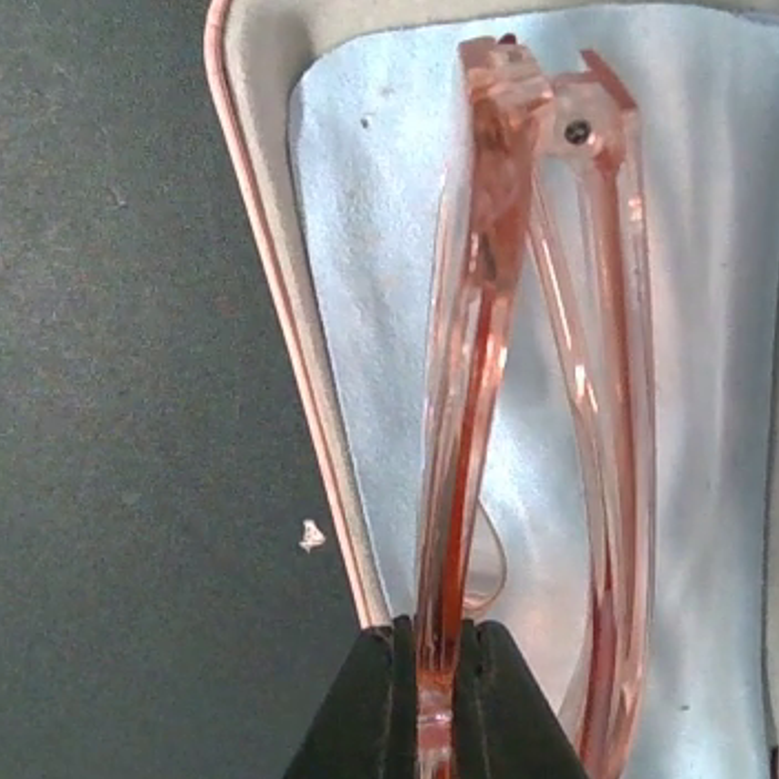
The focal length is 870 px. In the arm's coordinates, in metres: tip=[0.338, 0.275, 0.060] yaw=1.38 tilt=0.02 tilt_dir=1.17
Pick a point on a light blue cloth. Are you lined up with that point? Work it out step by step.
Light blue cloth: at (713, 76)
Where the gripper would land: (425, 466)
Offset right in the image ≈ 0.034 m
Offset up in the image ≈ 0.057 m
Image right, in the arm's axes = (cos(yaw), sin(yaw)) = (cos(1.38), sin(1.38)) = (0.190, 0.982)
Image up, in the arm's axes = (-sin(yaw), cos(yaw)) = (-0.982, 0.190)
Move = offset right × image right + offset up × image up = 0.034 × (0.190, 0.982) + 0.057 × (-0.982, 0.190) = (-0.050, 0.044) m
Target = tip + move = (0.338, 0.275) + (-0.050, 0.044) = (0.288, 0.319) m
Length of the move = √((-0.050)² + 0.044²) = 0.067 m
Lined up (within 0.02 m)? 0.067 ≥ 0.02, so no
